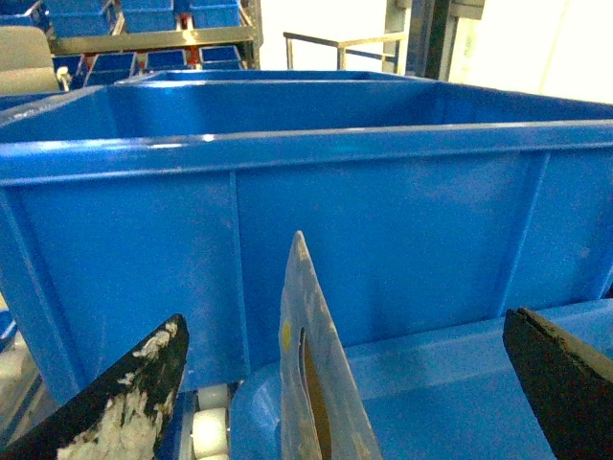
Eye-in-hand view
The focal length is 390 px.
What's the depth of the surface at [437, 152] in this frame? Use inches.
8 inches
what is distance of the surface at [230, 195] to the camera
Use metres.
0.20 metres
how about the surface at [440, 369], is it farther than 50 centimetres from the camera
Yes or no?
no
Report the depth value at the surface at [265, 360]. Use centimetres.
26 centimetres
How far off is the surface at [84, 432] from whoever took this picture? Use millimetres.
62 millimetres
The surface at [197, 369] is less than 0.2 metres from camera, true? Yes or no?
no
